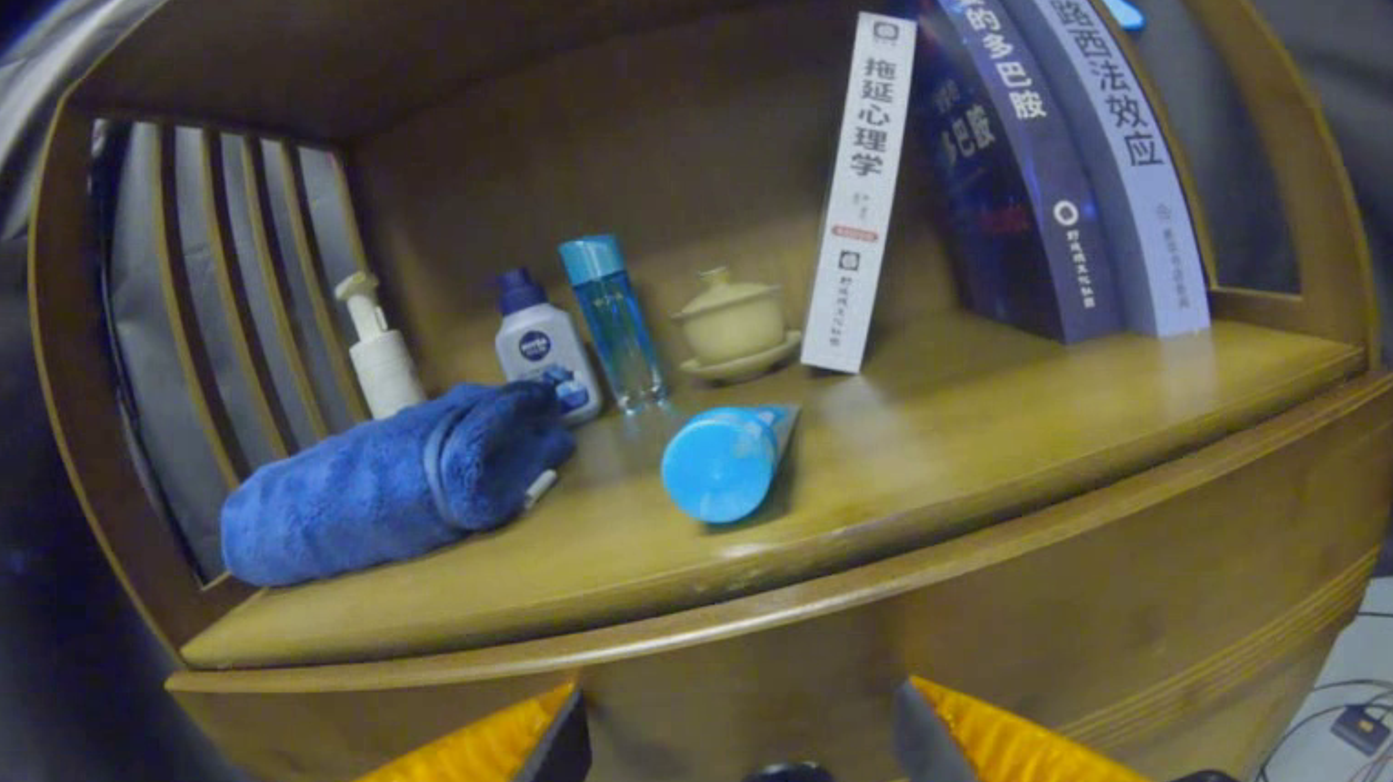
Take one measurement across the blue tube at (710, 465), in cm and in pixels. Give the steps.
Real span ~ 3.3 cm
Endpoints: (660, 465), (783, 465)
Span in pixels = 783 - 660 = 123 px
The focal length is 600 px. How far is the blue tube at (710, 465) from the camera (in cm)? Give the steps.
Depth = focal length * real span / span in pixels = 600 * 3.3 / 123 = 16.1 cm
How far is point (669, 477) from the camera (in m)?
0.16
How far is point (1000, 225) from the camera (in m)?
0.28
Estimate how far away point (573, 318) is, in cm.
43.9
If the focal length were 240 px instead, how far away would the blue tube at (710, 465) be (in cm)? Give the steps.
Depth = focal length * real span / span in pixels = 240 * 3.3 / 123 = 6.4 cm
